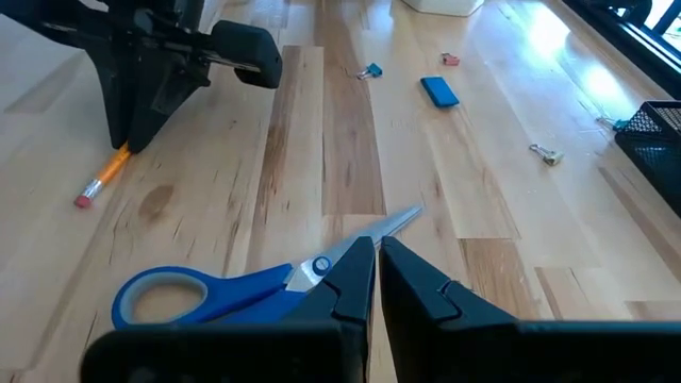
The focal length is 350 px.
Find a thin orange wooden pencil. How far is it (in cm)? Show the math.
Location: (108, 173)
Edges: (78, 207), (127, 148)
Apparent size = √((127 − 78)² + (207 − 148)²) = 77 px
Physical size ≈ 5.2 cm
Depth = focal length × physical size / apparent size = 350 × 5.2 / 77 = 23.6 cm
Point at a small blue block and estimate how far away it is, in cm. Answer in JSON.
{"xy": [443, 97], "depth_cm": 32.0}
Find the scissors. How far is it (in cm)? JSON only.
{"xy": [251, 298], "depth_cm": 18.3}
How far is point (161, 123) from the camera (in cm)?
25.4
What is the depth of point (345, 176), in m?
0.255
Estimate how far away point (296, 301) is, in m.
0.186
